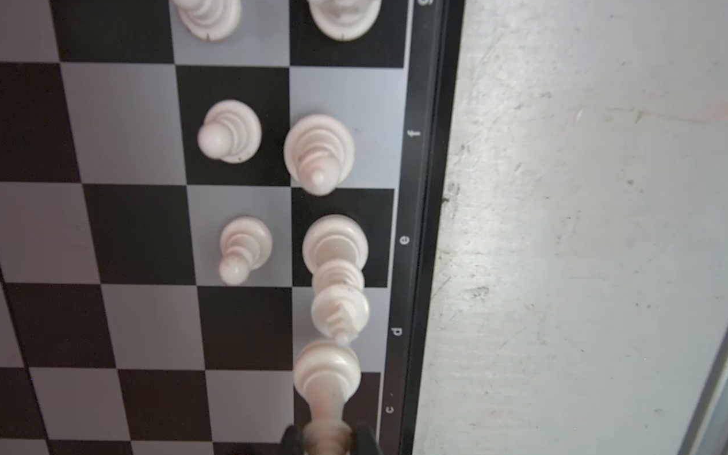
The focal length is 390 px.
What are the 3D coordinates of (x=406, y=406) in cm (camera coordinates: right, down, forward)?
(1.5, 6.3, 14.7)

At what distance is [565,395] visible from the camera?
0.174 metres

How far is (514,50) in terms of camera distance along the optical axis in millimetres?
128

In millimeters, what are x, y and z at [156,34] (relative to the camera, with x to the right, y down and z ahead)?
(-57, -49, 100)

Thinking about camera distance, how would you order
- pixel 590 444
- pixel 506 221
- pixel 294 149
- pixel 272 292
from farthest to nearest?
pixel 590 444 → pixel 506 221 → pixel 272 292 → pixel 294 149

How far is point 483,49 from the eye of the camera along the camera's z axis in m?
0.127

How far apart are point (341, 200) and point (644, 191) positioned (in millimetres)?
109

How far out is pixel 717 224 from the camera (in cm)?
15.6

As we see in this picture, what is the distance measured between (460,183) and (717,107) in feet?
0.281

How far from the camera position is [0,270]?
0.372ft

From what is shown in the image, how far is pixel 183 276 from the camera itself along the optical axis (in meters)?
0.121

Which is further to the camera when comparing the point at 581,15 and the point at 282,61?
the point at 581,15

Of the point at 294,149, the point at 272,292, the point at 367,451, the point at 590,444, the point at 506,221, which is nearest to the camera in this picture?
the point at 367,451

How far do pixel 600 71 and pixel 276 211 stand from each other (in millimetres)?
111

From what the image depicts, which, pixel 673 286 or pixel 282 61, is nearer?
pixel 282 61

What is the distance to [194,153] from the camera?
11.0 centimetres

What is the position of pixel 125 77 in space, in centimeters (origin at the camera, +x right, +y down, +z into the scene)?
(-6.7, -3.9, 10.2)

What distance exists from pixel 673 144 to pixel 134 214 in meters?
0.180

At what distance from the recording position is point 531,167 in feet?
0.462

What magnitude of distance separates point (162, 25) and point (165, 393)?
0.115 metres

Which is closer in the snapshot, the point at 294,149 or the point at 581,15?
the point at 294,149

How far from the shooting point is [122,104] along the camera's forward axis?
10.4cm

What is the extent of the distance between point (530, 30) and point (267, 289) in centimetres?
11.3
